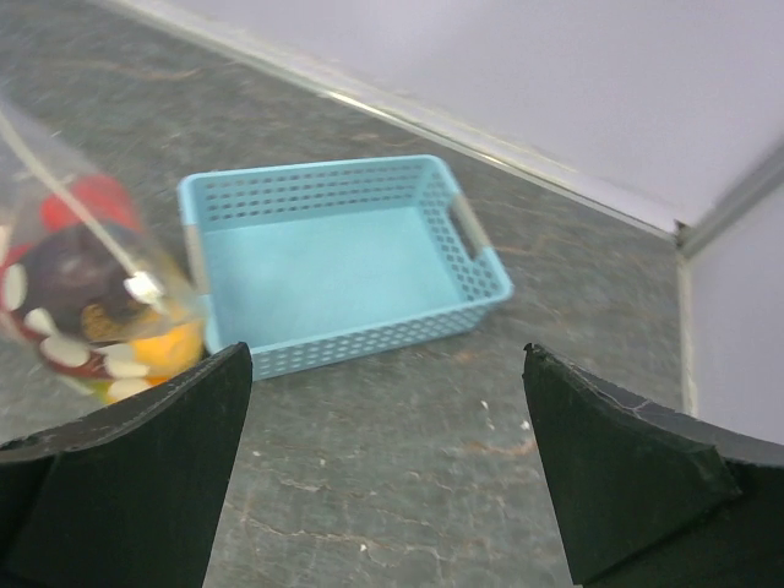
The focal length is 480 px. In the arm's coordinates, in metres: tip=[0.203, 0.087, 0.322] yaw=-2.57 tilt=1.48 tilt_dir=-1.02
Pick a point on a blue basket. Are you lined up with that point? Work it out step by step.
Blue basket: at (331, 262)
Spot straight below the gripper: (320, 517)
Gap right in the picture ~ -0.009 m (measured in the arm's xy plane; from this camera angle, the point appears right of the landing spot)
Gap up in the picture ~ 0.271 m
Picture right, in the arm's axes = (cos(yaw), sin(yaw)) = (cos(-2.57), sin(-2.57)) = (-0.841, -0.541)
Picture up, in the arm's axes = (-sin(yaw), cos(yaw)) = (0.541, -0.841)
Move = gap right * picture right + gap up * picture up = -0.009 * (-0.841, -0.541) + 0.271 * (0.541, -0.841) = (0.154, -0.223) m
Target = tip + move = (0.203, 0.087) + (0.154, -0.223) = (0.357, -0.136) m
Length of the move = sqrt(0.154**2 + (-0.223)**2) = 0.271 m
Lined up (within 0.02 m)? 0.271 >= 0.02, so no
